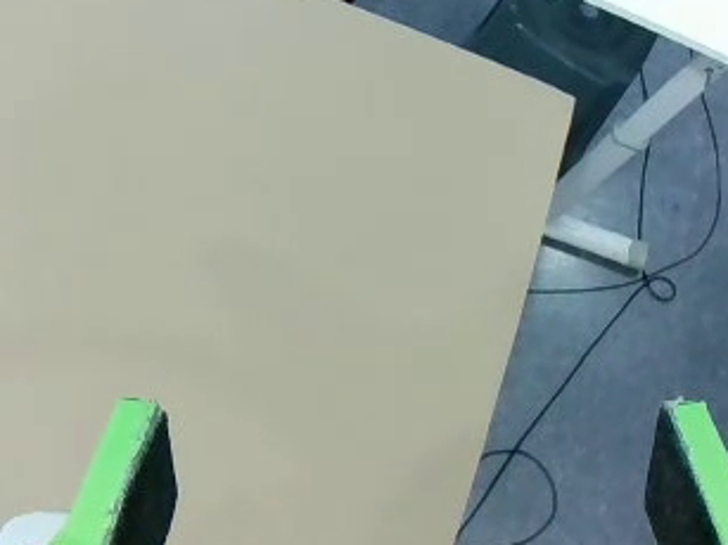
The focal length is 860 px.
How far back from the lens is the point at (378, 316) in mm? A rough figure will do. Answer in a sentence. I'd estimate 745 mm.
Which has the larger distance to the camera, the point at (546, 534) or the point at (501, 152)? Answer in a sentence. The point at (546, 534), it's more distant.
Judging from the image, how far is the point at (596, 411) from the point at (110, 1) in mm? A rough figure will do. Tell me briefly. Estimated: 1275 mm.
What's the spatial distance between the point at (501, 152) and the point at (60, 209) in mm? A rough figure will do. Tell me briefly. About 412 mm, straight-line.
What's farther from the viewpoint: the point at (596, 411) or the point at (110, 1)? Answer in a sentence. The point at (596, 411) is the farther one.
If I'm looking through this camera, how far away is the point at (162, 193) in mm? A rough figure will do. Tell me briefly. About 738 mm.
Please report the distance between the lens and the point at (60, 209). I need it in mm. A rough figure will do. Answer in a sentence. I'd estimate 718 mm.
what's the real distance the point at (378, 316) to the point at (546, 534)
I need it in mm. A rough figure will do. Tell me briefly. Just about 1041 mm.
